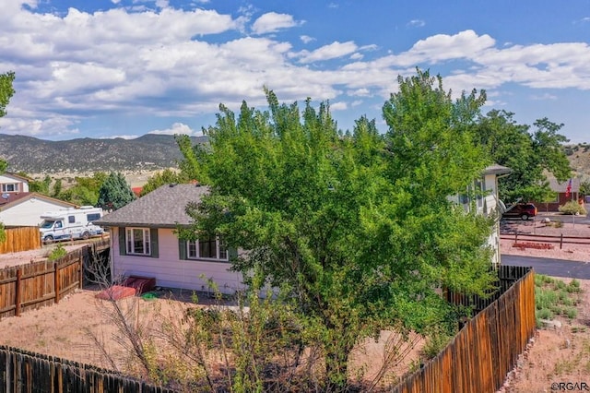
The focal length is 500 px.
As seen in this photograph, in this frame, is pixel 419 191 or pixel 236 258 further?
pixel 236 258

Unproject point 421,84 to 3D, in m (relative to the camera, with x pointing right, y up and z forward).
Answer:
(2.74, 2.42, 10.89)

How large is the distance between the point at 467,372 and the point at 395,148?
181 inches

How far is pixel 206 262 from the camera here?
2064 centimetres

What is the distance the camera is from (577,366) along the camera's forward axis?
37.9ft

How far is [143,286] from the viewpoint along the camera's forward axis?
21.4 metres

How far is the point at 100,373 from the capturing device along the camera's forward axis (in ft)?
26.2

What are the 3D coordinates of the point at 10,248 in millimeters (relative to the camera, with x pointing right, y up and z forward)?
(-19419, -3556, 34406)

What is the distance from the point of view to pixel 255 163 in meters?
10.4

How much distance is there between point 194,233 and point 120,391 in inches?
183

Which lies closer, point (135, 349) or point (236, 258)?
point (135, 349)

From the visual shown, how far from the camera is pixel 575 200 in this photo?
61.5 metres

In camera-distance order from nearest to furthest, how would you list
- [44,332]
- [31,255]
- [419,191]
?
[419,191], [44,332], [31,255]

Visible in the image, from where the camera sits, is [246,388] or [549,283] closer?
[246,388]

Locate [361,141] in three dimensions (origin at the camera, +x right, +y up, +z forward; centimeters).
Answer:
(139, 114, 1045)

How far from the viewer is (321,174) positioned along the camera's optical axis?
32.3 feet

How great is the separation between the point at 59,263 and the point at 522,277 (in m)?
17.1

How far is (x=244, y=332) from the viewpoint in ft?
24.2

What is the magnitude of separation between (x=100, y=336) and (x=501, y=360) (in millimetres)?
11345

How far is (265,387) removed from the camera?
9555mm

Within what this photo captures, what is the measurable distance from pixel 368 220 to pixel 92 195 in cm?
6076

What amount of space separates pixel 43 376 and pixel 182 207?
13804mm

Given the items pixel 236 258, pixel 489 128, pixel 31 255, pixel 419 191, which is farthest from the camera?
pixel 489 128
